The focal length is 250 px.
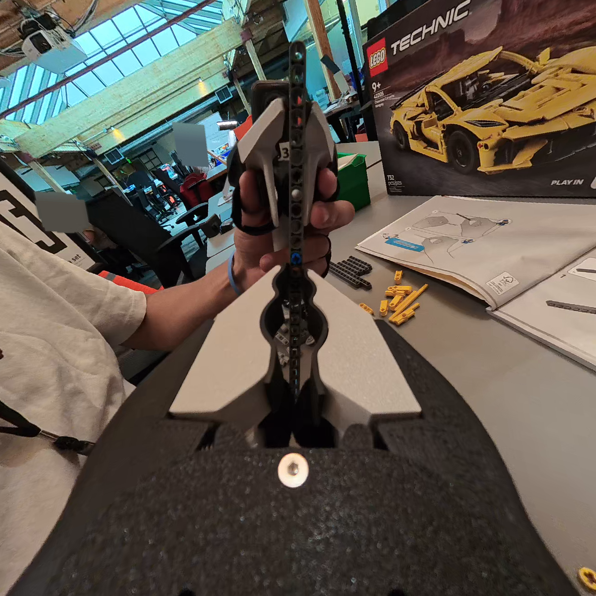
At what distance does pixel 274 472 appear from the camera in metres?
0.050

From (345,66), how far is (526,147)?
616.1 cm

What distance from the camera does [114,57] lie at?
4.904 metres

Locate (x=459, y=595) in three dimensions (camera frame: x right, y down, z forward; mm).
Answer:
(23, 43, 36)

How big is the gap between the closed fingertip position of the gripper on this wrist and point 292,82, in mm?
91

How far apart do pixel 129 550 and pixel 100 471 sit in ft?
0.065

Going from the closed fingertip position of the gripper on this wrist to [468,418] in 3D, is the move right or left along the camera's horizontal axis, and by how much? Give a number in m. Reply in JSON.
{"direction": "right", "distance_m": 0.044}

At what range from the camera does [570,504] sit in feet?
0.481

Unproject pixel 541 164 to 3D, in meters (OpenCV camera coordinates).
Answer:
(0.321, -0.176, 0.330)

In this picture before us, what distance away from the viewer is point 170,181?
2832mm

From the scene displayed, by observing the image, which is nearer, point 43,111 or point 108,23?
point 108,23

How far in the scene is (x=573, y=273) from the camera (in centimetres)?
24.6

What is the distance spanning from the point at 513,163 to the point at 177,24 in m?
7.423

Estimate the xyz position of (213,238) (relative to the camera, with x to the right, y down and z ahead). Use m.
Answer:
(-0.315, -0.221, 0.926)

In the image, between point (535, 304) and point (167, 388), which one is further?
point (535, 304)

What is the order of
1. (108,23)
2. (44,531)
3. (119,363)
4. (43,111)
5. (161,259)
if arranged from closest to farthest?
(44,531)
(119,363)
(161,259)
(108,23)
(43,111)

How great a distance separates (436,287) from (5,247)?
0.514 m

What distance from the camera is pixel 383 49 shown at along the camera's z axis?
0.400 meters

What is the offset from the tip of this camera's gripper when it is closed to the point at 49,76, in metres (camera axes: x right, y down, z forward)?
(-4.387, -3.895, 4.269)

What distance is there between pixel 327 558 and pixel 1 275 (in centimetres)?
39.7

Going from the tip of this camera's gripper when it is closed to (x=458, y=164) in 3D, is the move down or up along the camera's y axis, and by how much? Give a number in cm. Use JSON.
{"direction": "up", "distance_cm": 20.4}

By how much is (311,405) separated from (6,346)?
0.288 meters

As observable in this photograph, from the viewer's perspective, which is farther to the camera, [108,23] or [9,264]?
[108,23]

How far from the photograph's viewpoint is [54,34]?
3036 millimetres

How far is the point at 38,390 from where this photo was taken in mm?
236

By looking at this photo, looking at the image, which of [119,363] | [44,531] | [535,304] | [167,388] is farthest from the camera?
[119,363]

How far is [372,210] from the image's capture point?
0.549 metres
